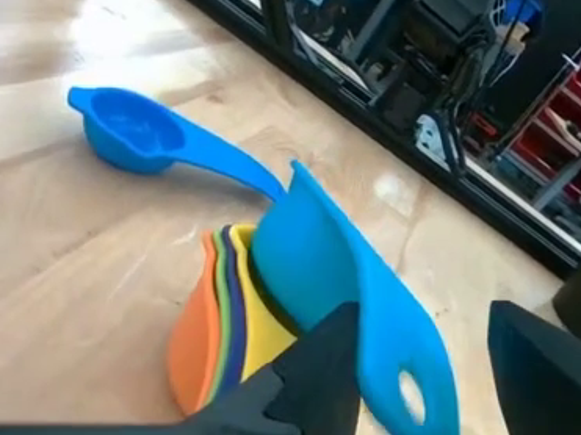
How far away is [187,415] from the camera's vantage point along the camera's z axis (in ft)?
0.598

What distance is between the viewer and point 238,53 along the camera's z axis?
19.08 inches

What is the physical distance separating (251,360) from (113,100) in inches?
7.42

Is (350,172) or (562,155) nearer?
(350,172)

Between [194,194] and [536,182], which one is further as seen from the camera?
[536,182]

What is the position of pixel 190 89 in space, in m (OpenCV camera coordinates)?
(-0.069, -0.091, 0.381)

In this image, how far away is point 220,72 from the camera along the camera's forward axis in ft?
1.418

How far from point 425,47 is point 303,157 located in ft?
0.602

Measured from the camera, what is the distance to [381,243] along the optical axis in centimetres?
35.4

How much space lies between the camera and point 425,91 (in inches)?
19.51

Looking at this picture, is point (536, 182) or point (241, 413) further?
point (536, 182)

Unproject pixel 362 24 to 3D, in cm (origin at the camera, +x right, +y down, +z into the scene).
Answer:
(35.0, -92.5, 243.8)

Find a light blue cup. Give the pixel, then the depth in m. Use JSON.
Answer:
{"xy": [309, 255], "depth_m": 0.143}

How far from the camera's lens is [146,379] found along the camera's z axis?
190mm

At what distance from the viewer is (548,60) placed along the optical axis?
329.1cm

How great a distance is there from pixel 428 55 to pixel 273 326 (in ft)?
1.326

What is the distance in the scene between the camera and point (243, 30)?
1.685ft

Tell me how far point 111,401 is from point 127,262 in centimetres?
6.7
